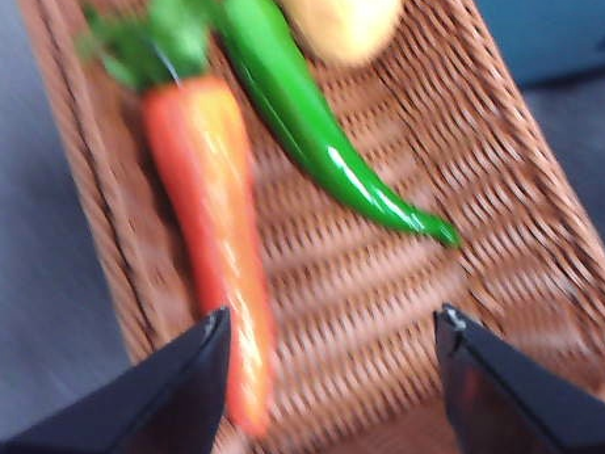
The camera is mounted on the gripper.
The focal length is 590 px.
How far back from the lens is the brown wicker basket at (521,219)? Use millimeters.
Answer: approximately 273 millimeters
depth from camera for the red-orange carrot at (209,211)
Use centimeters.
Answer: approximately 24.2 centimeters
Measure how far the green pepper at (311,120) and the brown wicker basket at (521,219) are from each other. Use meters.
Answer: approximately 0.108 meters
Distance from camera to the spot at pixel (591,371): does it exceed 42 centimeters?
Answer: nope
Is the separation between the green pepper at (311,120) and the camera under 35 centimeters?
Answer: yep
